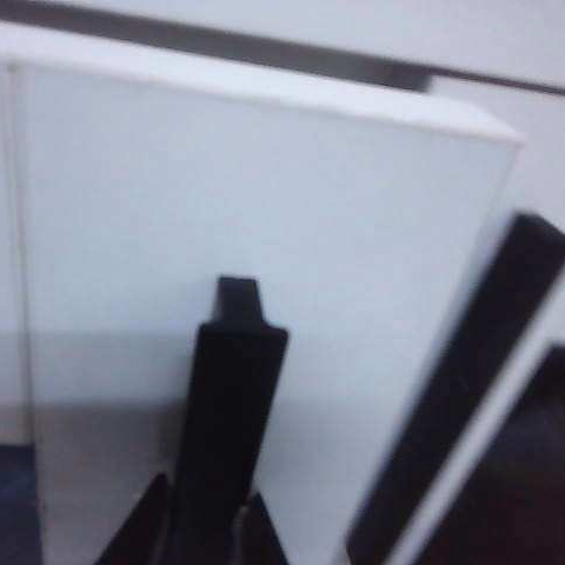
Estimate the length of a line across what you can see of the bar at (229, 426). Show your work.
Actual size ≈ 1.3 cm
Endpoints: (184, 417), (264, 433)
Apparent size = sqrt((264 - 184)^2 + (433 - 417)^2) = 82 px
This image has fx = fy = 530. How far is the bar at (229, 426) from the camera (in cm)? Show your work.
Distance from the camera = focal length * actual size / apparent size = 530 * 1.3 / 82 = 8.4 cm
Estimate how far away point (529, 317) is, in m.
0.135
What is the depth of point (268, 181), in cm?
7.8
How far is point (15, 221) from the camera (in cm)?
7.8
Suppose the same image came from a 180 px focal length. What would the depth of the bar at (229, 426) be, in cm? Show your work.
Distance from the camera = focal length * actual size / apparent size = 180 * 1.3 / 82 = 2.9 cm
